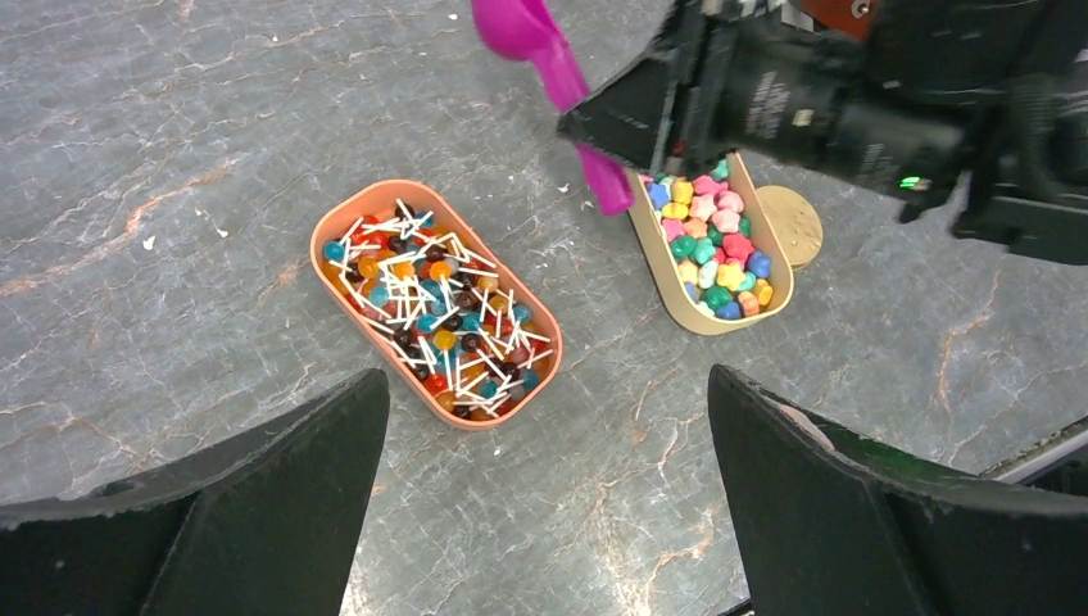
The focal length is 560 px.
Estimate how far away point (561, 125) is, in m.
0.347
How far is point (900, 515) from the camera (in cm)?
6.7
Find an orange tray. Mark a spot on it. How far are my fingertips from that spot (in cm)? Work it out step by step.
Where the fingertips would meet: at (545, 379), depth ~ 14.9 cm
Orange tray: at (317, 250), depth ~ 38.1 cm
Ahead = object depth - fingertip depth = 38.1 - 14.9 = 23.2 cm
Right of the fingertips ~ -16.0 cm
Down from the fingertips ~ -5.9 cm
Straight-line distance = sqrt(ahead**2 + right**2 + down**2) = sqrt(23.2**2 + (-16.0)**2 + (-5.9)**2) = 28.8 cm
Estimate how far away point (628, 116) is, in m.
0.314
